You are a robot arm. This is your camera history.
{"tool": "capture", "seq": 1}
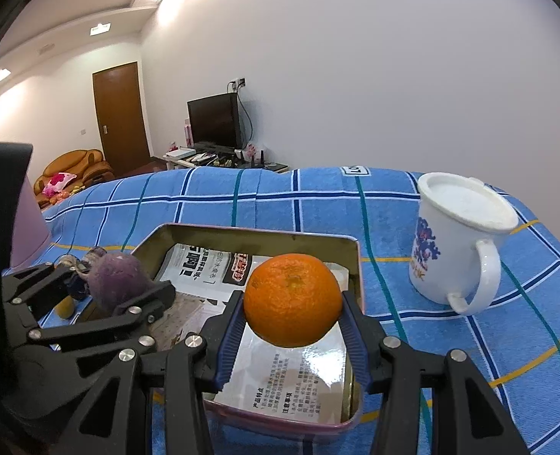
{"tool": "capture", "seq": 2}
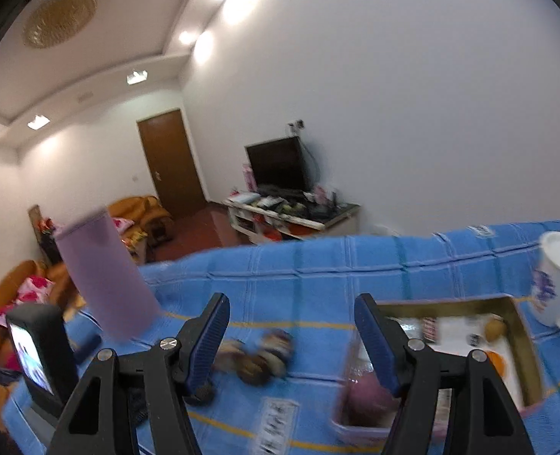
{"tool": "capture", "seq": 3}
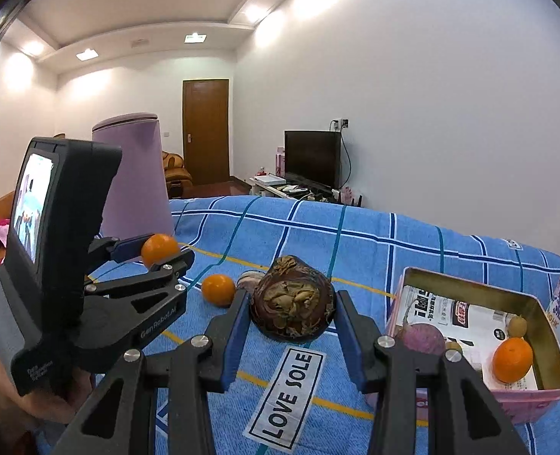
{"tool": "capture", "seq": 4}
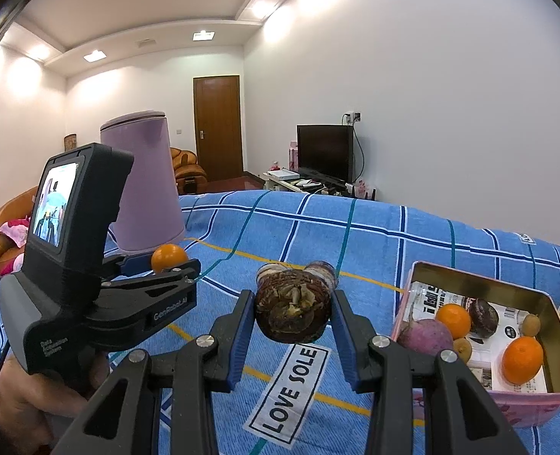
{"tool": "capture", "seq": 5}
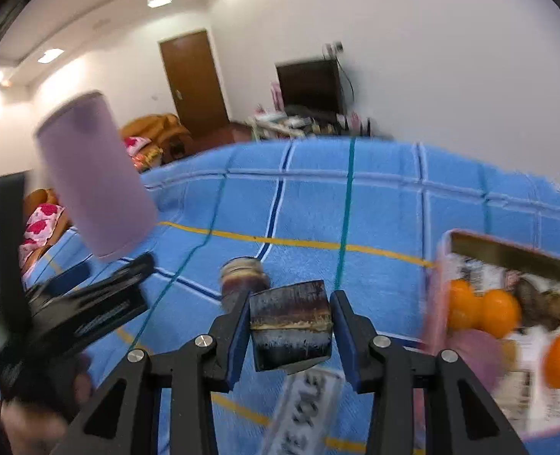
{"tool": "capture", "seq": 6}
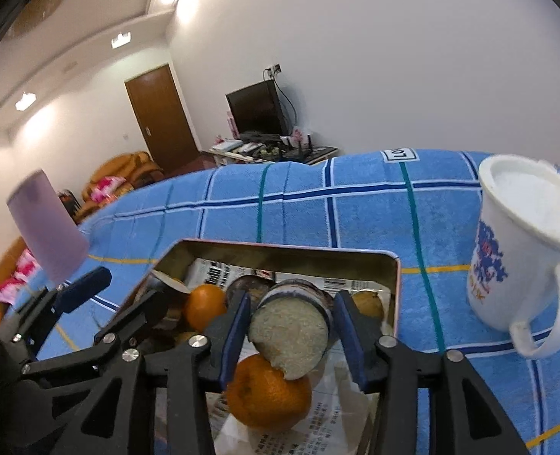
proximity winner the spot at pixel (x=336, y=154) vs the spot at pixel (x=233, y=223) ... The spot at pixel (x=233, y=223).
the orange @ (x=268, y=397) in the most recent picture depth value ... 8.8 cm.
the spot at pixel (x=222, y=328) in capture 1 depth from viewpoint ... 8.2 cm.
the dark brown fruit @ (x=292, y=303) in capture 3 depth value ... 10.1 cm.
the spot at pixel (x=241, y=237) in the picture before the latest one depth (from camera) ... 25.8 cm.
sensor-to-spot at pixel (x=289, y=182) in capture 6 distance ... 24.8 cm.
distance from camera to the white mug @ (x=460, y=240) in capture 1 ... 13.4 cm.
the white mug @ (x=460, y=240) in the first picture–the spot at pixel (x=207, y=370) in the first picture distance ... 17.5 cm.
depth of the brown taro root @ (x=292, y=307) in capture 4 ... 10.2 cm.
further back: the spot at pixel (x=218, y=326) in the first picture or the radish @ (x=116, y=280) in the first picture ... The radish @ (x=116, y=280) in the first picture.
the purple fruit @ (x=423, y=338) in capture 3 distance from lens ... 13.2 cm.
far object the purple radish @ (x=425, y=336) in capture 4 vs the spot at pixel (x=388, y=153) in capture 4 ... The spot at pixel (x=388, y=153) in capture 4.
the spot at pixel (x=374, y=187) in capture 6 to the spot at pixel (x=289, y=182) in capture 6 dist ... 8.9 cm.
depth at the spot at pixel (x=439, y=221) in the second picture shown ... 111.2 cm.
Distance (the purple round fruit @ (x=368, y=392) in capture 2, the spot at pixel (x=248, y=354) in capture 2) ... 14.0 cm.
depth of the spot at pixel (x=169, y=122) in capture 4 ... 362.1 cm.
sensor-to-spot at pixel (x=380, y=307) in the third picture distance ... 23.7 cm.
